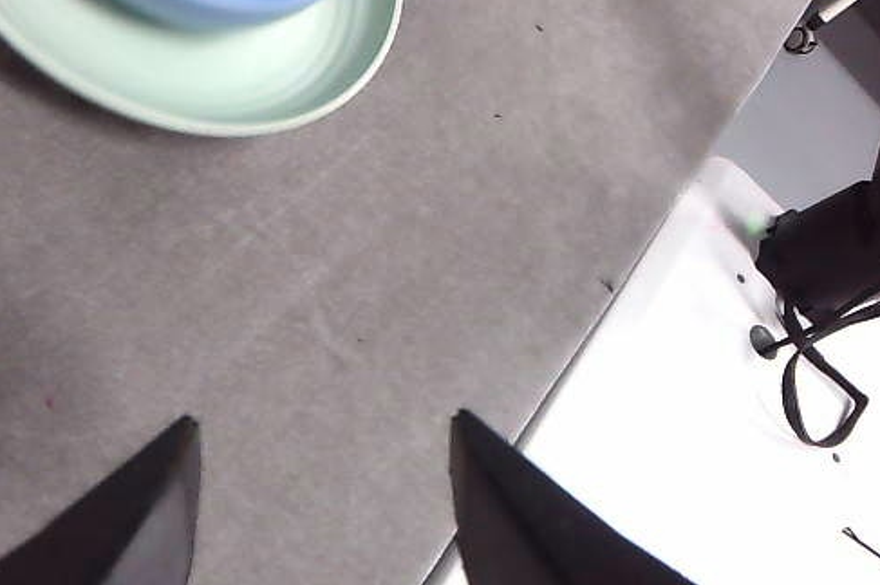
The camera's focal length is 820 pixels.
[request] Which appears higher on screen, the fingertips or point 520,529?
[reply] the fingertips
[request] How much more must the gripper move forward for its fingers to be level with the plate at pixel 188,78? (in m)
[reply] 0.254 m
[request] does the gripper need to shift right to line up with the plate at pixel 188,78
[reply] nope
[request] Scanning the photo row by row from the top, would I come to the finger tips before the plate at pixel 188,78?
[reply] nope
